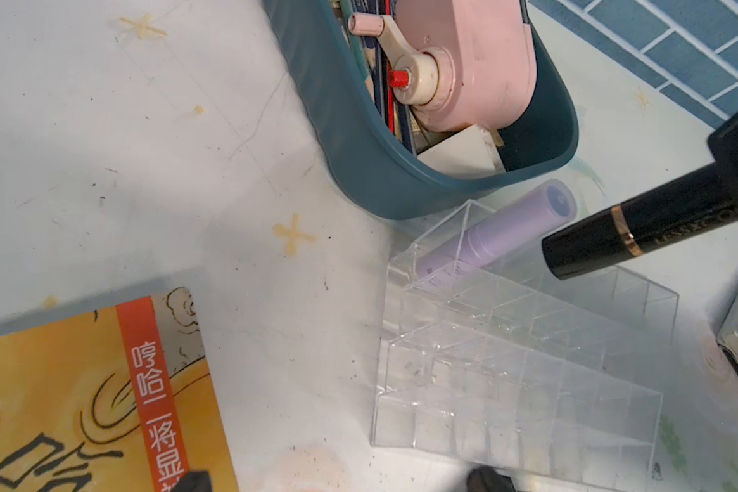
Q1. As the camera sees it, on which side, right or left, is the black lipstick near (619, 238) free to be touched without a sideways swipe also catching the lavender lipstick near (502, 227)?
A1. right

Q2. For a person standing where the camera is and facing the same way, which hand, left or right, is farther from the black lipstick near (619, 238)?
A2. left

